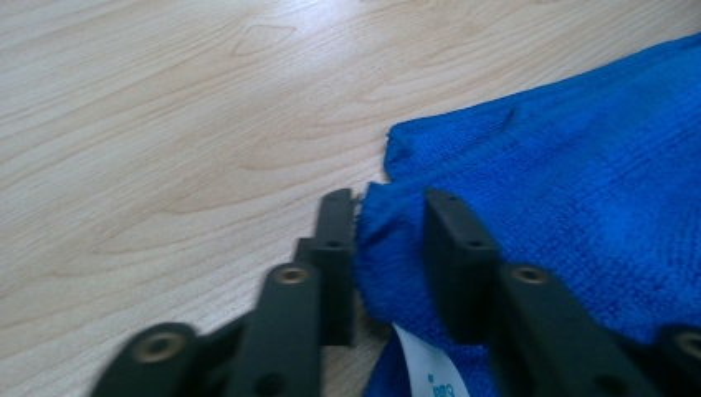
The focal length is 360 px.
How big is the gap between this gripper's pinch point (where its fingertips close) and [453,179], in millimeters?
25

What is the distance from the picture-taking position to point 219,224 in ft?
0.390

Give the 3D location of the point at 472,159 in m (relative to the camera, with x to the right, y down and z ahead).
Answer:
(0.040, -0.012, 0.117)

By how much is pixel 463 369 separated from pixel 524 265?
0.033m

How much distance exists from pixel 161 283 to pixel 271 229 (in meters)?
0.037

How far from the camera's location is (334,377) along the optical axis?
0.102 metres

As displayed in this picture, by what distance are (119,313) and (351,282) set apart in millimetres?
76

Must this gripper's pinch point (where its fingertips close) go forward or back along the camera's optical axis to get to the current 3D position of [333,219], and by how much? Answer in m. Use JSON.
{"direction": "back", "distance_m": 0.027}

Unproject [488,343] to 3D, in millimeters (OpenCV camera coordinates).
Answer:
(30, 31, 76)

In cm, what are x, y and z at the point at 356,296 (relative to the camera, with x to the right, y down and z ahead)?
(0.2, 2.6, 9.4)

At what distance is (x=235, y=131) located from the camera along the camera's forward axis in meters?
0.135

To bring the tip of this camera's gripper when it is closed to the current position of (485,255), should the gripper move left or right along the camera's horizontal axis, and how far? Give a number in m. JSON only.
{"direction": "right", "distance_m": 0.017}

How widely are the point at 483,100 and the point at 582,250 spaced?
0.079m

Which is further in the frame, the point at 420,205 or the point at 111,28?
the point at 111,28

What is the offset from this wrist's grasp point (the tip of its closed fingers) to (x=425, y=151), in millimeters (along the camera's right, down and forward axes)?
(15, -22, 10)

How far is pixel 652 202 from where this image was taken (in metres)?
0.111

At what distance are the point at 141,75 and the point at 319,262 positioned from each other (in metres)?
0.122

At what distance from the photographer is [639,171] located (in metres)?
0.115

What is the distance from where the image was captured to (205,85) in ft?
0.472

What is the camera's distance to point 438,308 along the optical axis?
0.084m

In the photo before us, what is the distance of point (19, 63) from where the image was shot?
5.57 inches

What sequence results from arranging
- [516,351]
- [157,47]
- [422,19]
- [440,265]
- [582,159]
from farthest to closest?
[422,19], [157,47], [582,159], [440,265], [516,351]

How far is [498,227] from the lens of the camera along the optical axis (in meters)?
0.101

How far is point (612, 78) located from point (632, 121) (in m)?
0.041

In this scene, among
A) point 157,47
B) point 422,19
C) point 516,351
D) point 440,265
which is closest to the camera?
point 516,351

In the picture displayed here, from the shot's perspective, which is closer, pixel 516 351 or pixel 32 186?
pixel 516 351

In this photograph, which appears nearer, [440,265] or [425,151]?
[440,265]
